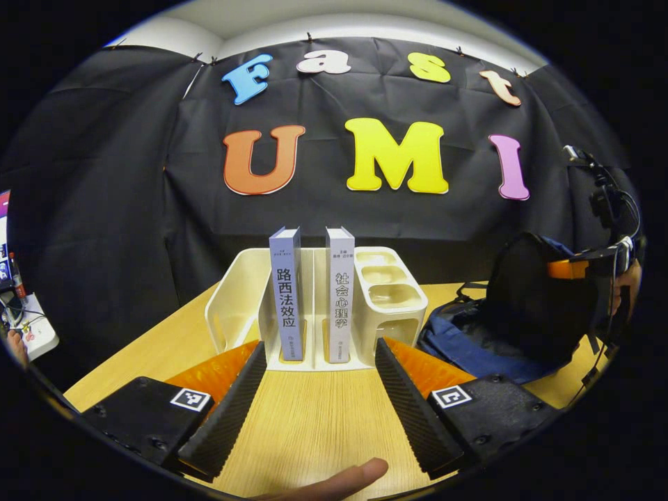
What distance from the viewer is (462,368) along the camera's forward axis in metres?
0.266

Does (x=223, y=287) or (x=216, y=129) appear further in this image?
(x=216, y=129)

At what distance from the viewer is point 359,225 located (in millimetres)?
683

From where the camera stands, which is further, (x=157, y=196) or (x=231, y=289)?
(x=157, y=196)

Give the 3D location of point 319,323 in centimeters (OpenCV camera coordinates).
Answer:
(-3.0, 18.6, 47.6)

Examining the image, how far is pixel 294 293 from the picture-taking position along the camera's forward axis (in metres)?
0.303

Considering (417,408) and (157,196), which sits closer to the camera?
(417,408)

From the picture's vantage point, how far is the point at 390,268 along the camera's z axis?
16.53 inches

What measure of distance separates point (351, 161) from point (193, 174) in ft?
1.866

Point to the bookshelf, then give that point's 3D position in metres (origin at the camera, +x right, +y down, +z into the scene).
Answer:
(389, 299), at (0.101, 0.099, 0.383)

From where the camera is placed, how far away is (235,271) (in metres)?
0.403

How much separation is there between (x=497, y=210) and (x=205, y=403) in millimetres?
888

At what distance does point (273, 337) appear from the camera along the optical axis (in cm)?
35.8

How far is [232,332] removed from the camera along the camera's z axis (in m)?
0.346

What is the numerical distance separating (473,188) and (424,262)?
1.123 ft

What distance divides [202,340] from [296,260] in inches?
11.53

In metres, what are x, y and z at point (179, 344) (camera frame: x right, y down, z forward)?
(-0.314, 0.219, 0.338)

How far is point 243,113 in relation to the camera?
641 mm
